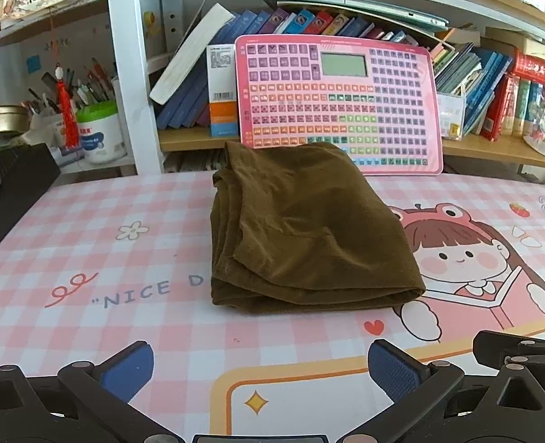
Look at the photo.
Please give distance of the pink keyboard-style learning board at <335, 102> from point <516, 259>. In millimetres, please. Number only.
312
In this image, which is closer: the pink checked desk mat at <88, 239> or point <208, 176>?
pink checked desk mat at <88, 239>
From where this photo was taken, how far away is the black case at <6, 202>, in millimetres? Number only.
373
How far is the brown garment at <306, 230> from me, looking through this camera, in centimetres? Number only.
28.9
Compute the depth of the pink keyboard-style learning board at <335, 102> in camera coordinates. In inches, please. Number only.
17.9
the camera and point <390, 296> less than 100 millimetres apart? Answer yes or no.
No
